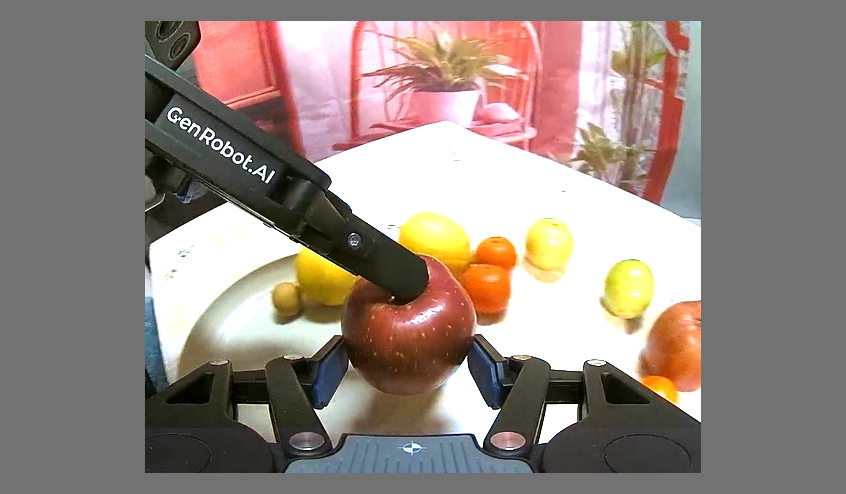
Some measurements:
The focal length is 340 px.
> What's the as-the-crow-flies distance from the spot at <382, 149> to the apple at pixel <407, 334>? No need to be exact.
about 49 cm
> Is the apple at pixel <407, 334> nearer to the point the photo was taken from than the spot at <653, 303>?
yes
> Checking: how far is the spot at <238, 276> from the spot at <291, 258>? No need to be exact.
about 8 cm
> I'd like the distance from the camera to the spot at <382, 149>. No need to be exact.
about 56 cm
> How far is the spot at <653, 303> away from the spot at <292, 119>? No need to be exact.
about 71 cm
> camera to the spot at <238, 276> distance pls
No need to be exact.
about 31 cm
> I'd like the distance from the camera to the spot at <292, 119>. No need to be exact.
about 65 cm
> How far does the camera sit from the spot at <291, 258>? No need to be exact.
about 28 cm
